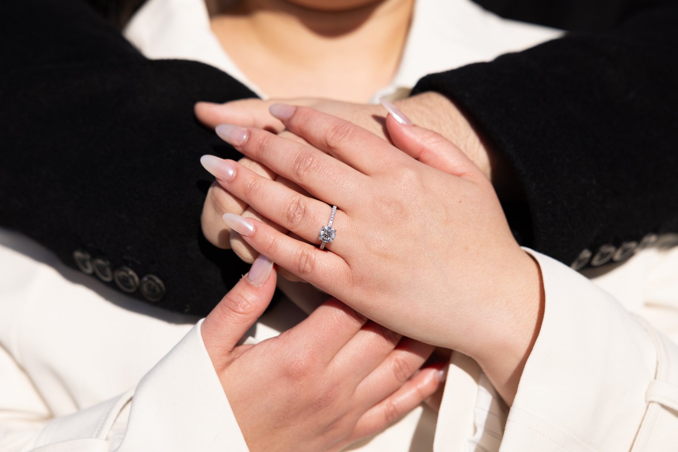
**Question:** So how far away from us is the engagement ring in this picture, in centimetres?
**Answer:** approx. 33.0 cm

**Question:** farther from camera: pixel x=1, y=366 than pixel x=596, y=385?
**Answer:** yes

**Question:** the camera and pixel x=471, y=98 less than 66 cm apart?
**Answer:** yes

